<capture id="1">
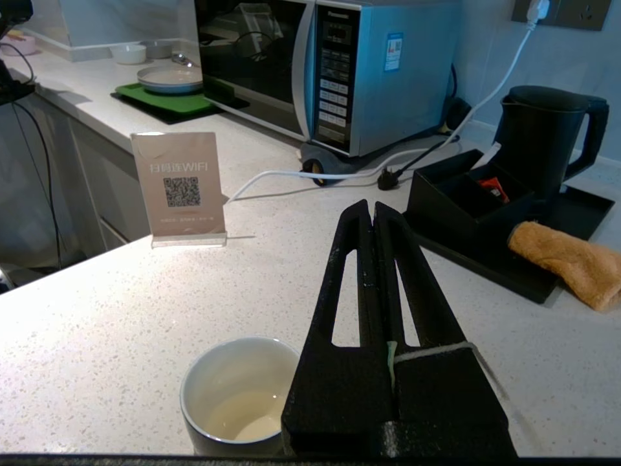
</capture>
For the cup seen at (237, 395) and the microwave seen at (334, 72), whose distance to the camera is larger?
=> microwave
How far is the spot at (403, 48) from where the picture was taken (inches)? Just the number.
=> 29.6
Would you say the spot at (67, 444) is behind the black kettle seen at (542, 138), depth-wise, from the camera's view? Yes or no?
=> No.
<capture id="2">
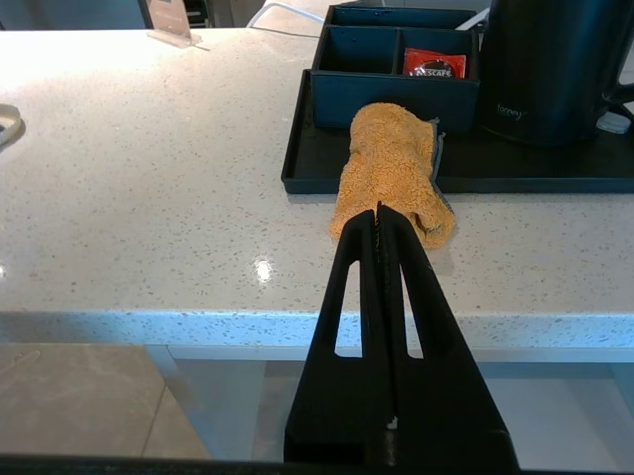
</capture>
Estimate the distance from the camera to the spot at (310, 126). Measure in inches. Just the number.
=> 17.2
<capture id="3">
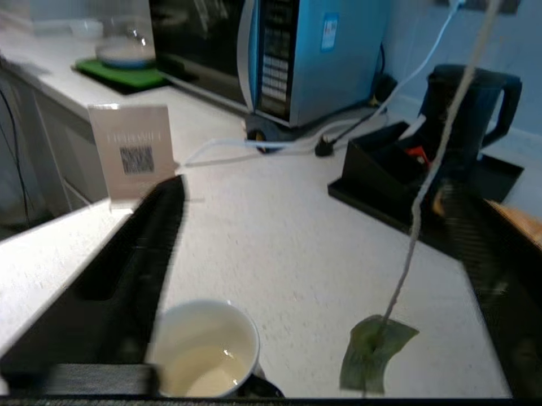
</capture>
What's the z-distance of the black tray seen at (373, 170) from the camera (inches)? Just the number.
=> 22.2
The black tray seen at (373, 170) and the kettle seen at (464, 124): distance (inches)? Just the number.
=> 7.6
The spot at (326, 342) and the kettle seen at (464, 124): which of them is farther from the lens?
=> kettle seen at (464, 124)
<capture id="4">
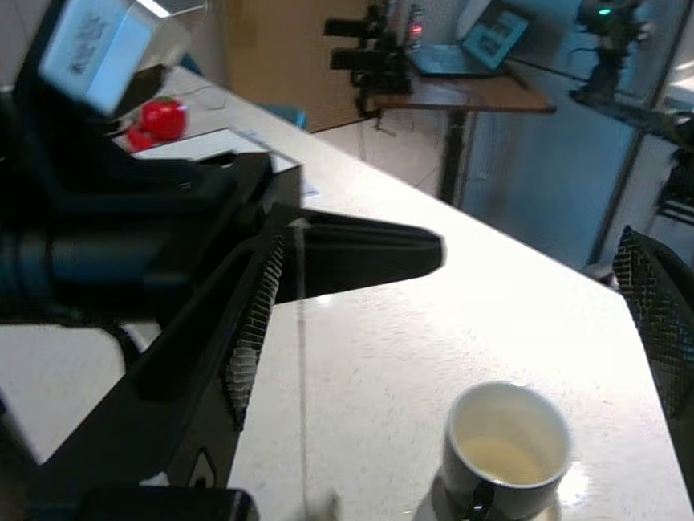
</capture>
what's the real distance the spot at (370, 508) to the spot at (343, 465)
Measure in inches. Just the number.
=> 1.7
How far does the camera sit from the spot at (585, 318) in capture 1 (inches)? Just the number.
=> 19.3
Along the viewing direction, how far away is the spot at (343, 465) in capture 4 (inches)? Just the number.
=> 17.2
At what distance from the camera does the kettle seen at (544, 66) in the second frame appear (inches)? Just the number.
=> 13.8
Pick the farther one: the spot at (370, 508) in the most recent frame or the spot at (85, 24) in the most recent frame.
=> spot at (370, 508) in the most recent frame
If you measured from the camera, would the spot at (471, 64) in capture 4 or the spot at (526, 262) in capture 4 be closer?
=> spot at (526, 262) in capture 4
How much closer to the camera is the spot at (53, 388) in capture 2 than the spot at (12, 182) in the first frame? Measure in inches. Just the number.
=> 13.8
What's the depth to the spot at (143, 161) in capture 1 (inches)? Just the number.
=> 21.2
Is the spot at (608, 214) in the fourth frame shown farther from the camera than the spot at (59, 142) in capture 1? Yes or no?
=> Yes.
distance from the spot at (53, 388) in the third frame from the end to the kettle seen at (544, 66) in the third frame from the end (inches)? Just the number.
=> 53.6
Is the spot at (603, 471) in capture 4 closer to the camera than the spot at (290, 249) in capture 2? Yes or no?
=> No.
